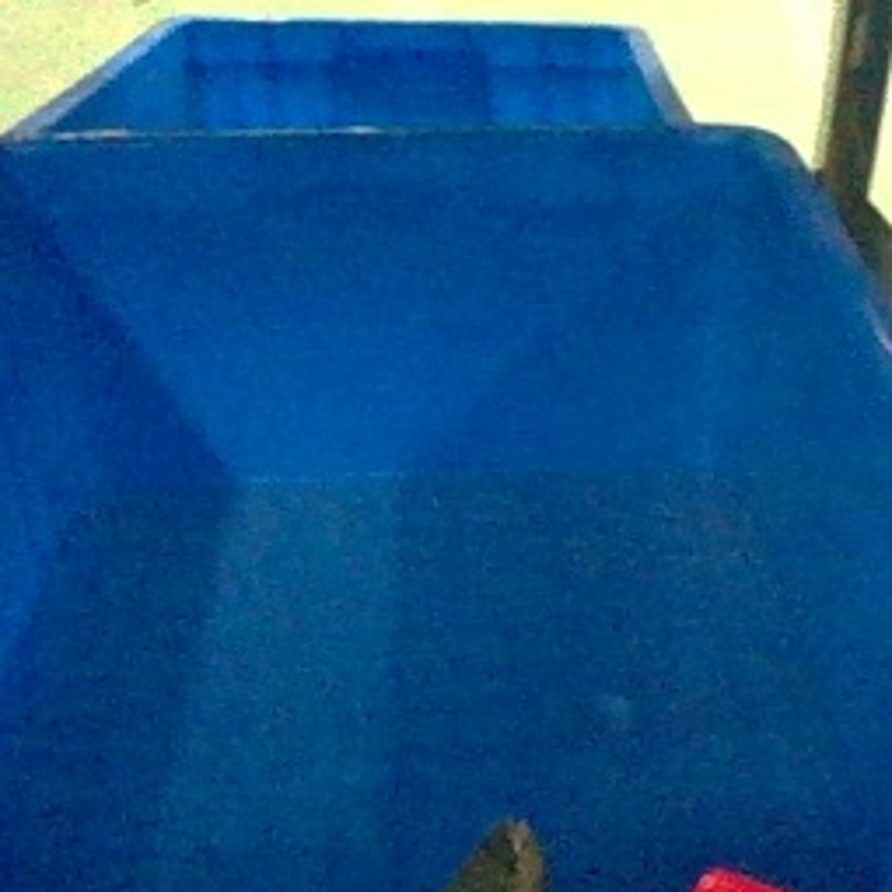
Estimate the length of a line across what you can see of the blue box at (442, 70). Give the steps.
True size ~ 33.2 cm
Edges: (84, 77), (658, 67)
Size in pixels = sqrt((658 - 84)**2 + (77 - 67)**2) = 574 px
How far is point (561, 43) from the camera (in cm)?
97.8
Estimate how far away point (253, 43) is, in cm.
92.9
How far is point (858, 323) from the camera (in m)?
0.438
